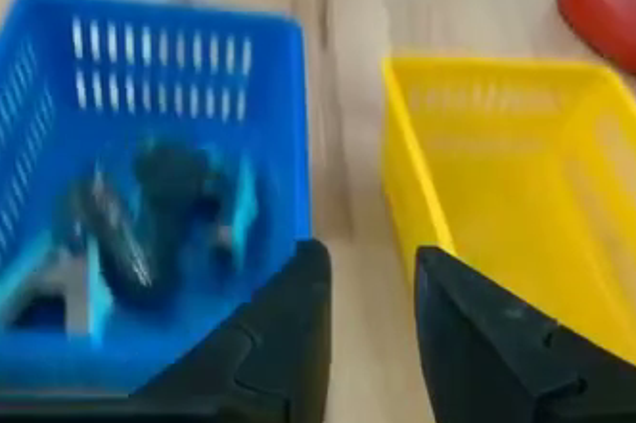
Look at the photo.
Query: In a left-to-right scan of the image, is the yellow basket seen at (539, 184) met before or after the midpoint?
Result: After
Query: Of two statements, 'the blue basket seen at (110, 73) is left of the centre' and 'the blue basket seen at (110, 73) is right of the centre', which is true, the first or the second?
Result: The first
